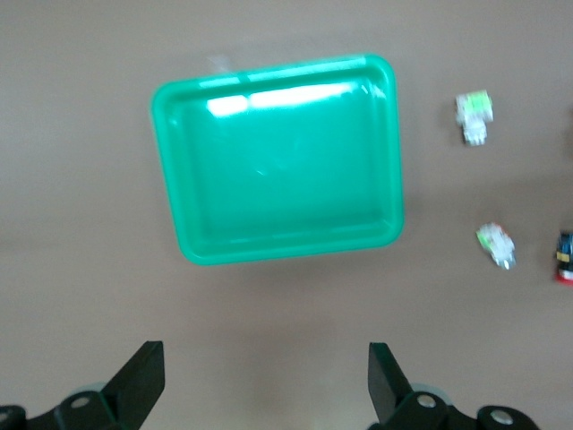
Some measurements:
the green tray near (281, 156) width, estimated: 329 millimeters
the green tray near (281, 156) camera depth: 508 millimeters
